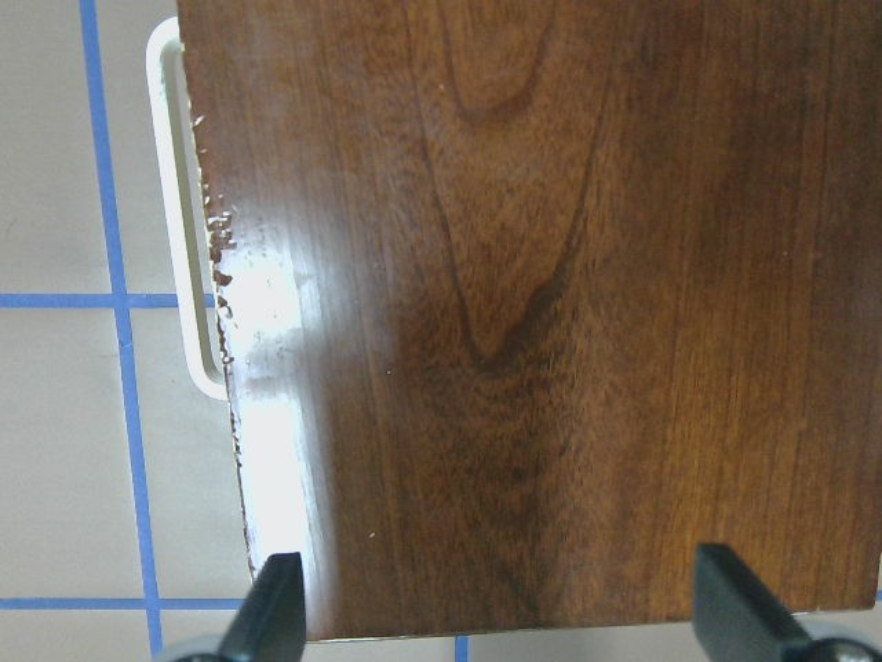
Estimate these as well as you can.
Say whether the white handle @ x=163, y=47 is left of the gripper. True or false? true
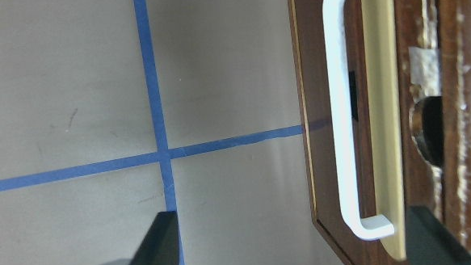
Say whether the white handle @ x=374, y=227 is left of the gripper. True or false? false
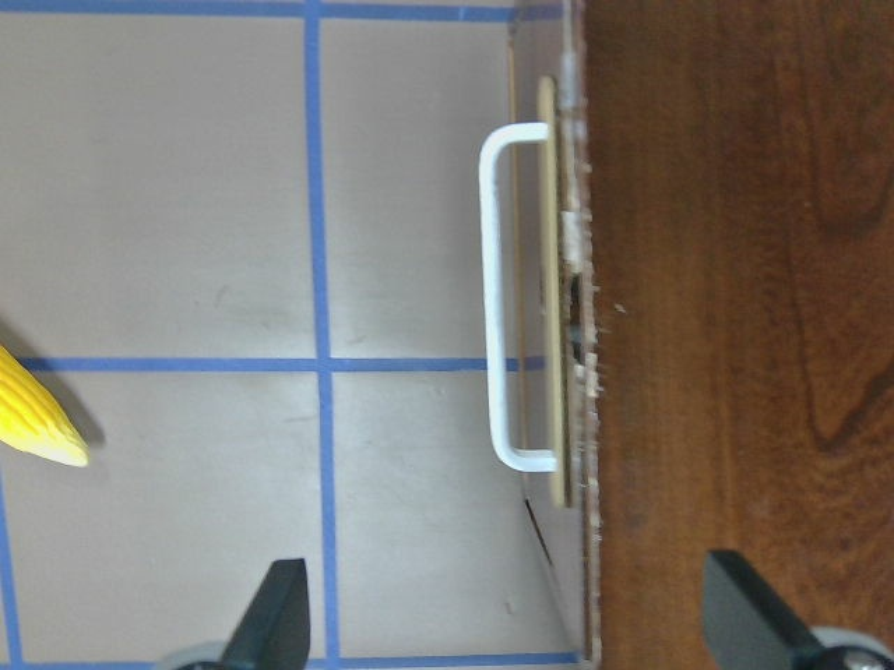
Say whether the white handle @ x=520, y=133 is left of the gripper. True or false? false
